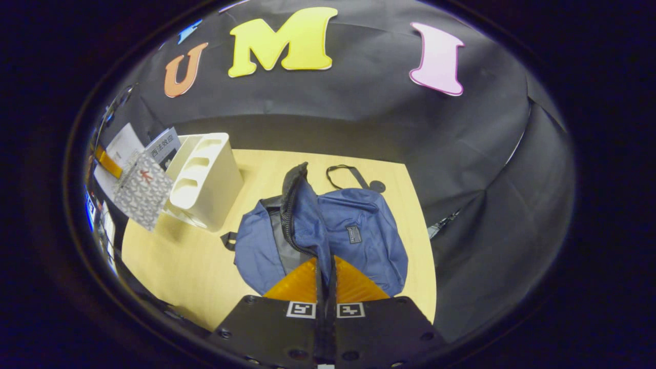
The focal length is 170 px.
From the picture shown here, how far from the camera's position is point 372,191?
1.452 feet

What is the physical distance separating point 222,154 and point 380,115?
0.450 meters

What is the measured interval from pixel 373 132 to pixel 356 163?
15.3 centimetres

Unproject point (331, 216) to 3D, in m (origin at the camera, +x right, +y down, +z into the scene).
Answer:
(0.016, 0.042, 0.401)

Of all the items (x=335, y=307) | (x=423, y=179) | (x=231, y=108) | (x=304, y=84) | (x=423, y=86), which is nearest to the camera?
(x=335, y=307)

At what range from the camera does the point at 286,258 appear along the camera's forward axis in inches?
12.70

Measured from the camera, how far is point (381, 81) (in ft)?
1.052

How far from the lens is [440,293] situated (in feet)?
1.827

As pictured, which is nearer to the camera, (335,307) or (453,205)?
(335,307)

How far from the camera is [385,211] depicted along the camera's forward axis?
1.320ft

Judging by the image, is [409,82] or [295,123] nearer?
[409,82]

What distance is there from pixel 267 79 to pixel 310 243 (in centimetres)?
52.6

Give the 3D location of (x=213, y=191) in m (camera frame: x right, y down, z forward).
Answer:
(-0.274, -0.023, 0.350)

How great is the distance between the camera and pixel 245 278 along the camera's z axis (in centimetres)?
30.0

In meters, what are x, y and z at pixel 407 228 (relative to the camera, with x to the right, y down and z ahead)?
(0.238, 0.091, 0.436)

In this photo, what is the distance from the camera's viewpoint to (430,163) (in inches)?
20.77

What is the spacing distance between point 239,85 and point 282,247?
56.9cm

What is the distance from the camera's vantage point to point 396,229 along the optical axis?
0.371m

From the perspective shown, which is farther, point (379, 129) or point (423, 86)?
point (379, 129)

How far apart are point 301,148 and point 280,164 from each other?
0.106 meters

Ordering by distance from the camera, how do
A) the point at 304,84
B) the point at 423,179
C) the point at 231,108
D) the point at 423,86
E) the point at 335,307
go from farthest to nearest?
1. the point at 423,179
2. the point at 231,108
3. the point at 304,84
4. the point at 423,86
5. the point at 335,307

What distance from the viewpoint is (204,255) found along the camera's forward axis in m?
0.346

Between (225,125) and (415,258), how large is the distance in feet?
2.649
